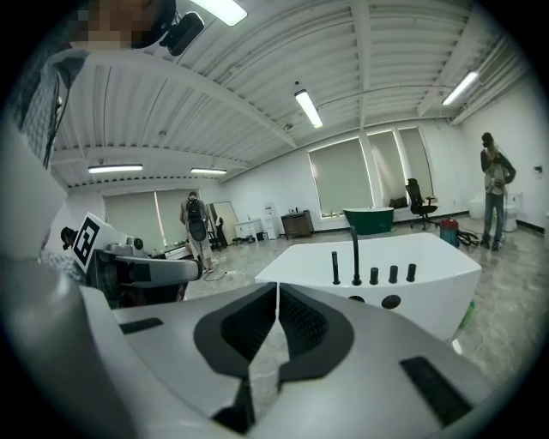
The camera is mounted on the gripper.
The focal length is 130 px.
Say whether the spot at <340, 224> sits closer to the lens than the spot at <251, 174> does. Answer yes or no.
Yes.
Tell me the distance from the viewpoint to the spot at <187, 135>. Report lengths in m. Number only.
2.28
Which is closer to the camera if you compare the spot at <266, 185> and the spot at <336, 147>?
spot at <336, 147>
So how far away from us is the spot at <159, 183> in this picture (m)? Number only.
3.88
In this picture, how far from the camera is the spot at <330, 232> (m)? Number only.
4.19
